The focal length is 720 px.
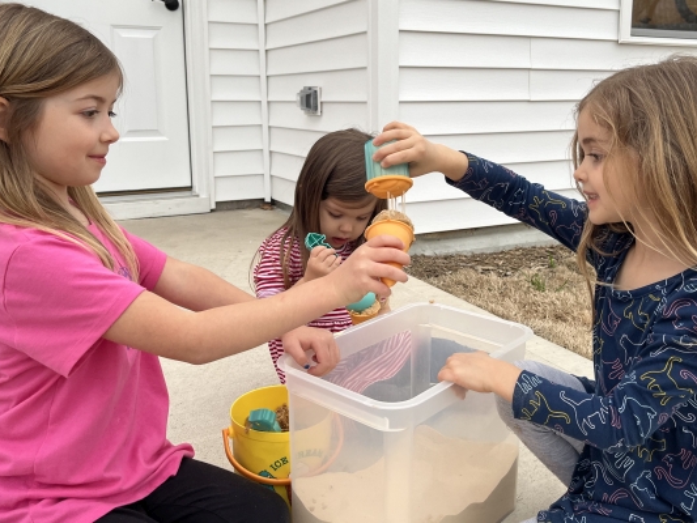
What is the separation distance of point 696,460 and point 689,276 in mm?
346

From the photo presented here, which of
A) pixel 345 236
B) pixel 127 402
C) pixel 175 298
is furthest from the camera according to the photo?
pixel 345 236

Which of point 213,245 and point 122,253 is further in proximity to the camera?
point 213,245

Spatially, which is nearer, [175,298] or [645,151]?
[645,151]

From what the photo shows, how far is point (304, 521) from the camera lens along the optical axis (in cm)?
158

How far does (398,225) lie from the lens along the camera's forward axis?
138 centimetres

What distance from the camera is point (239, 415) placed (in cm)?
183

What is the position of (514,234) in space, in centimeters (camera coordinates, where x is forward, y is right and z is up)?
(445, 104, 17)

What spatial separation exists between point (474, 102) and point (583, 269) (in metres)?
2.69

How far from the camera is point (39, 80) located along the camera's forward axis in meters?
1.26

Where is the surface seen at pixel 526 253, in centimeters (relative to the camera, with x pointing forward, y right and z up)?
(428, 107, 5)

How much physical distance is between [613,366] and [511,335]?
1.11ft

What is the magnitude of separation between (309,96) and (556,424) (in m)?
3.54

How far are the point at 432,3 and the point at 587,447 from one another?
2.88 meters

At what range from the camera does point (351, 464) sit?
57.1 inches

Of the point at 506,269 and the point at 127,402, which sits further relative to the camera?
the point at 506,269

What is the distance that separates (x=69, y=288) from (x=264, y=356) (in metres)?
1.47

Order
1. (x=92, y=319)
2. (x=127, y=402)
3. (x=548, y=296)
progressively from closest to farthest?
(x=92, y=319)
(x=127, y=402)
(x=548, y=296)

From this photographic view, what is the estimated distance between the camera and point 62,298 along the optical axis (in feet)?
3.94

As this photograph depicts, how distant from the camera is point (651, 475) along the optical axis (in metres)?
1.35

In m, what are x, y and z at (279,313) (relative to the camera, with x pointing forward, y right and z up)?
(1.29, -0.12, -0.09)

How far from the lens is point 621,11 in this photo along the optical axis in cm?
434

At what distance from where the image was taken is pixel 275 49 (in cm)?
502
